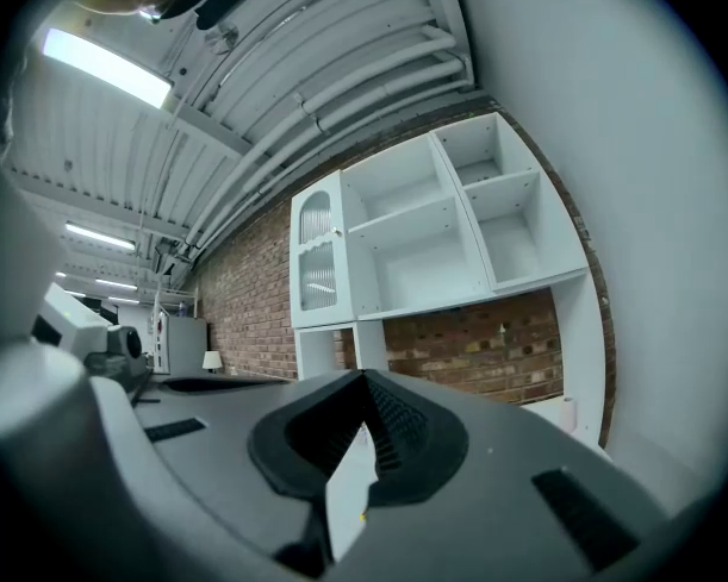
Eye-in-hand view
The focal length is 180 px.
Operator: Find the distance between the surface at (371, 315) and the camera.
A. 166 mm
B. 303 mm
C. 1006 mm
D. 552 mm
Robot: D
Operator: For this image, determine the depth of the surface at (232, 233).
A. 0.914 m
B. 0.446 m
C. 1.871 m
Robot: C
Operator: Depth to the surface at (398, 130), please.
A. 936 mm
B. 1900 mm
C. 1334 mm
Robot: A
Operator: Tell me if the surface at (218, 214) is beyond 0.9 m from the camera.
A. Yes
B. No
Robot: A
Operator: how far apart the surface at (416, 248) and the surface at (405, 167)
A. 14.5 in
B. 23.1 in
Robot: A
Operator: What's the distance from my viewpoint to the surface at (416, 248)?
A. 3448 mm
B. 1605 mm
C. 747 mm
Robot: C
